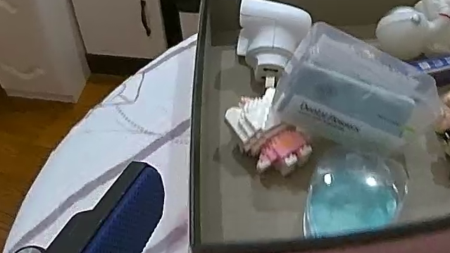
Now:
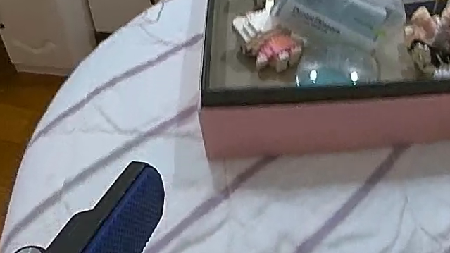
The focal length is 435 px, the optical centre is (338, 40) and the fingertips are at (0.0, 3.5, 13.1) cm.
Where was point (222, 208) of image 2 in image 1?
out of view
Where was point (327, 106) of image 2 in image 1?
[346, 250]
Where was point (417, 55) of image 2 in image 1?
out of view
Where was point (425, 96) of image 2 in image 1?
out of view
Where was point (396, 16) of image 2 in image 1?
[425, 104]
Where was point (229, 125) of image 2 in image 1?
out of view
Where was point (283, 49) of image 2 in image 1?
[289, 152]
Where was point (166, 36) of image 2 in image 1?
[147, 123]
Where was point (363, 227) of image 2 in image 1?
out of view
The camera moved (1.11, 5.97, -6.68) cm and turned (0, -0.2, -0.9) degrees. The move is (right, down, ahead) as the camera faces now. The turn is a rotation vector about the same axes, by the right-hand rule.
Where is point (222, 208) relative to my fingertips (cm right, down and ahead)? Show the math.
Same point in image 1: out of view, so can't triangulate
Depth: about 23.4 cm
Right of the camera: about -6.8 cm
Down from the camera: about 9.8 cm
From the fingertips = (right, down, depth) - fingertips = (-6.8, 9.8, 23.4) - (0.0, 3.5, 13.1) = (-6.8, 6.3, 10.3) cm
Between the fingers? no
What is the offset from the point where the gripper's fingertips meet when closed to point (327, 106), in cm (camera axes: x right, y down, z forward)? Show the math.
Same point in image 1: (346, 250)
Lens distortion: too large to triangulate
Depth: about 25.2 cm
Right of the camera = (x - centre x) * depth / focal length = (327 - 338) * 25.2 / 435 = -0.6 cm
Down from the camera = (y - centre y) * depth / focal length = (106 - 40) * 25.2 / 435 = 3.8 cm
From the fingertips = (right, down, depth) - fingertips = (-0.6, 3.8, 25.2) - (0.0, 3.5, 13.1) = (-0.6, 0.3, 12.1) cm
Between the fingers? no
